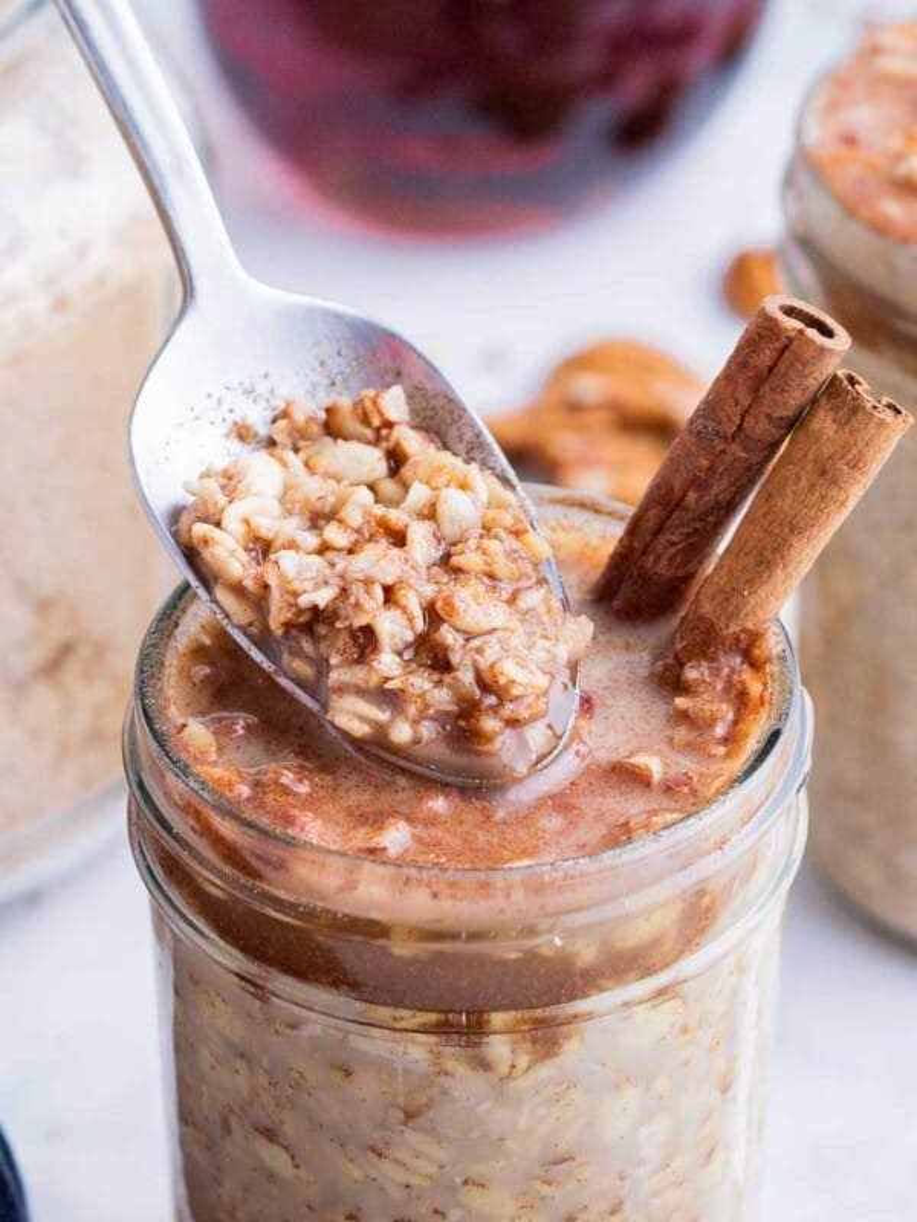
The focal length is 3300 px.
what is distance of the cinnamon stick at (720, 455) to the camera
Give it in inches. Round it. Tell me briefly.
14in or so.
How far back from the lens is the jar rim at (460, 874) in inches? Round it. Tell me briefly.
Somewhere near 13in.
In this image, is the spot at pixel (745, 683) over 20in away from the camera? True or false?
false
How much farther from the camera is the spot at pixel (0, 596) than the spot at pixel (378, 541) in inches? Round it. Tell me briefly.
The spot at pixel (0, 596) is 4in farther back.
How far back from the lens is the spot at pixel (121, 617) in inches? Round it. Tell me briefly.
That's 18in.
